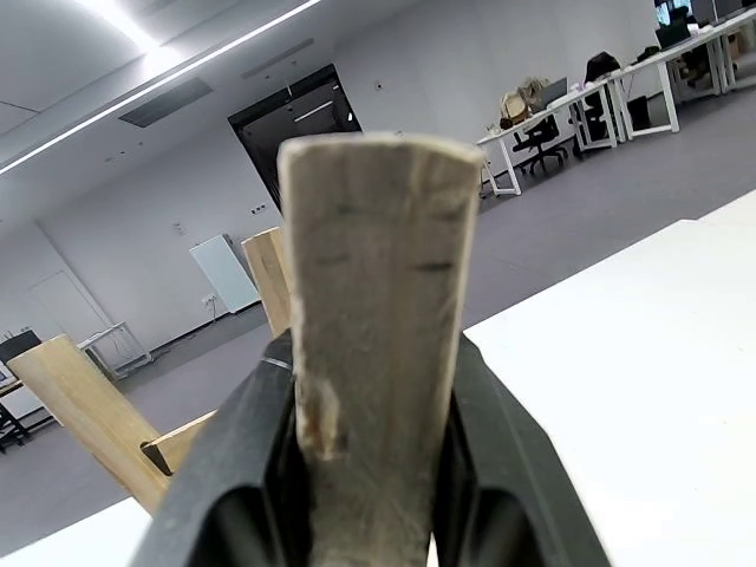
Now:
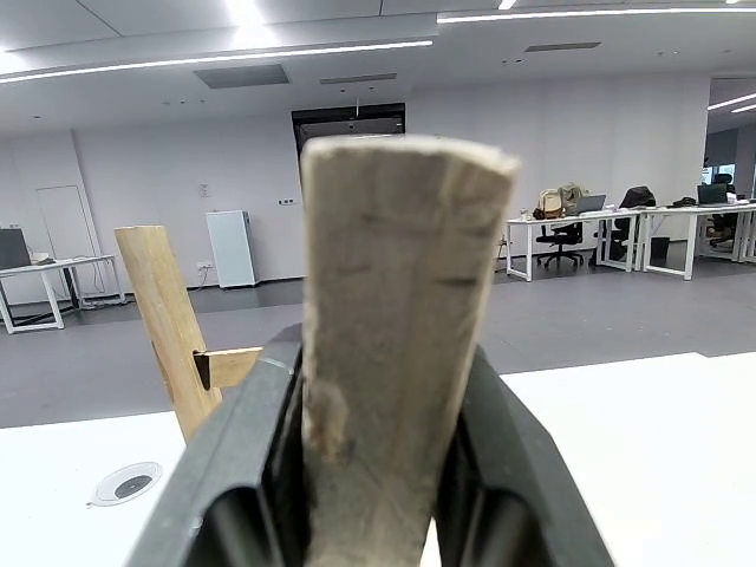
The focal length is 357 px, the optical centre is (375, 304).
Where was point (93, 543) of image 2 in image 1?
out of view
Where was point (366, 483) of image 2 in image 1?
moved
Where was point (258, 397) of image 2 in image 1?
on the gripper
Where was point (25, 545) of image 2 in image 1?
out of view
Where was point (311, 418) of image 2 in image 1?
on the gripper
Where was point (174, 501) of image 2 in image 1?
on the gripper
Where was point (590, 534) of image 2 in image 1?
on the gripper
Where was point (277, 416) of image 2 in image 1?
on the gripper
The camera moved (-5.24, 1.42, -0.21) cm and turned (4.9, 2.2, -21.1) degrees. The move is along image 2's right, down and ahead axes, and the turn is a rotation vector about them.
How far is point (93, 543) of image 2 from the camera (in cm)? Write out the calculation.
Match in image 1: out of view, so can't triangulate
Depth ~ 25.0 cm
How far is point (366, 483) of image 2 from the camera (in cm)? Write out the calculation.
Match in image 1: it moved, so can't triangulate
Depth ~ 6.4 cm
